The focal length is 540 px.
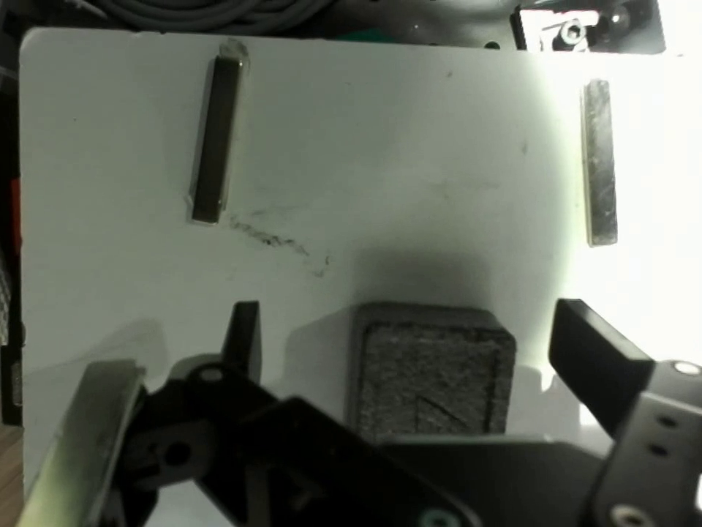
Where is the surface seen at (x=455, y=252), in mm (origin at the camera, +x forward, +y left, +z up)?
(199, -38, 4)

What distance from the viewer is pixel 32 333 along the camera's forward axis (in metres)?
0.204

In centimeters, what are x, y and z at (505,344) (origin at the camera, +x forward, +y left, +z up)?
(17.8, -5.0, -2.6)

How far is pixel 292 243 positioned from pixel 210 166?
0.041 meters

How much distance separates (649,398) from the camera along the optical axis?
4.08 inches

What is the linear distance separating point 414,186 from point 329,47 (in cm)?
5.7

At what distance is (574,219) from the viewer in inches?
7.80

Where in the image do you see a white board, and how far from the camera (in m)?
(123,161), 0.195 m

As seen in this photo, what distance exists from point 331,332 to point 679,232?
12.9cm

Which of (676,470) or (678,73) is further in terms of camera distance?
(678,73)

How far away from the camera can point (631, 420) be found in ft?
0.316

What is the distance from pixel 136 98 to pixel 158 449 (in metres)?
0.134

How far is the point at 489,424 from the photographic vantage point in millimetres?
179

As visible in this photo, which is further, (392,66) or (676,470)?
(392,66)

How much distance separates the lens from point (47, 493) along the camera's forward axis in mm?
78

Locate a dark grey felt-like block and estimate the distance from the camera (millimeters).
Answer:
(433, 378), 179 millimeters

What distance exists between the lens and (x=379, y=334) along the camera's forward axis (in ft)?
0.581

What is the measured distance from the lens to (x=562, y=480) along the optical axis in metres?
0.090
